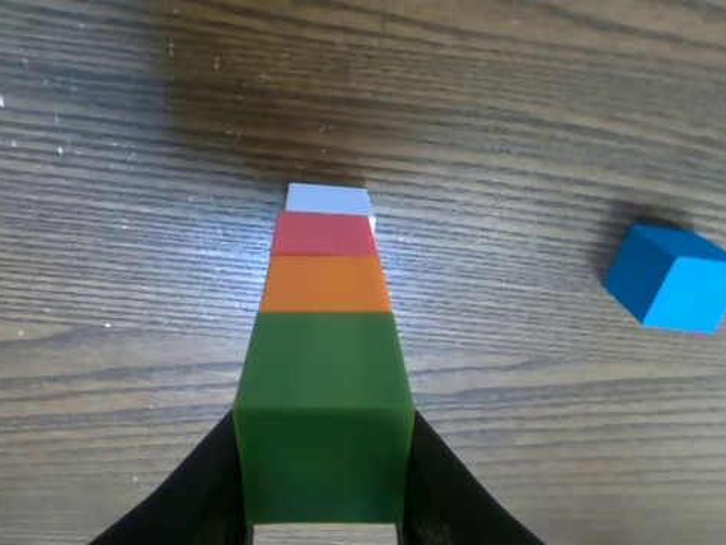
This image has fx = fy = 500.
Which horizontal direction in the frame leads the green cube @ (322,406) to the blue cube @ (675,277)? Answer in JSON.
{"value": "right"}

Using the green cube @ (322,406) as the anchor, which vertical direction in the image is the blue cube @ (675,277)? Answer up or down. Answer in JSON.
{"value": "up"}

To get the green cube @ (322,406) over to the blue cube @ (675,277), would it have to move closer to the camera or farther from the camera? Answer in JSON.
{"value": "farther"}

